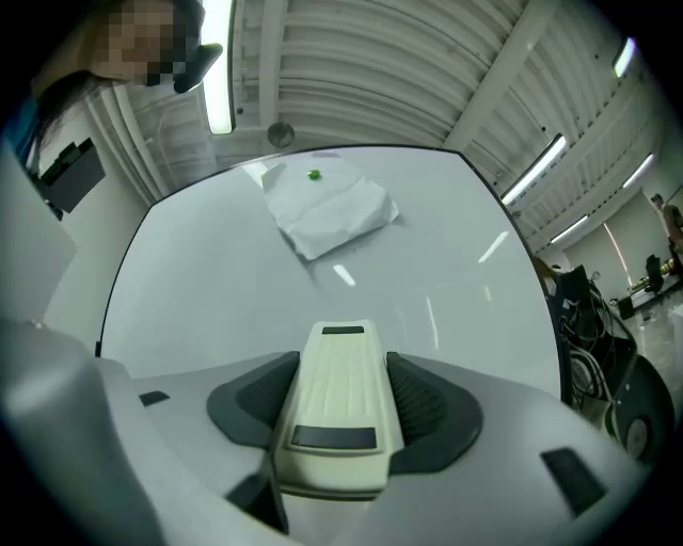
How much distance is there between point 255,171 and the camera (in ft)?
1.191

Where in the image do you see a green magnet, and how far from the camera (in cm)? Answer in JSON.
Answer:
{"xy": [314, 175], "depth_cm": 31.6}

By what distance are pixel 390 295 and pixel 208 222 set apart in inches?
15.60

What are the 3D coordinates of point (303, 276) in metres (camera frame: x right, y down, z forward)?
(-0.053, 0.006, 0.217)

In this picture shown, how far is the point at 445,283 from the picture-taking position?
0.200m

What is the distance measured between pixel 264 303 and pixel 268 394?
153 mm

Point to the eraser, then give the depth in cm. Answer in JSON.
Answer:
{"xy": [336, 400], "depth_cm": 7.5}

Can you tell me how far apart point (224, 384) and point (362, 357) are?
7.8 centimetres

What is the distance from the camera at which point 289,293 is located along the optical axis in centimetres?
20.7

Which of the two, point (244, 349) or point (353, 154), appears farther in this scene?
point (353, 154)

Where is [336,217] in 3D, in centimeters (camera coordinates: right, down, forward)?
(-1.0, -9.0, 25.3)

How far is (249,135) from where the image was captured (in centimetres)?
96.5

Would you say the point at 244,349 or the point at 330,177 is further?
the point at 330,177

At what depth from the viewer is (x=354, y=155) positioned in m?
0.359

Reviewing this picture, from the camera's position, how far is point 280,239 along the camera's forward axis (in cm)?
24.9

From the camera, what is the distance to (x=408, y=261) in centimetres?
21.8

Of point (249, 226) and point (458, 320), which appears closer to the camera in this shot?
point (458, 320)

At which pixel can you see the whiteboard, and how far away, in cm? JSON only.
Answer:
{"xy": [320, 288], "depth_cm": 20.8}

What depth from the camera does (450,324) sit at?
0.176 metres

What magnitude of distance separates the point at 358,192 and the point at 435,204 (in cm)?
15.0
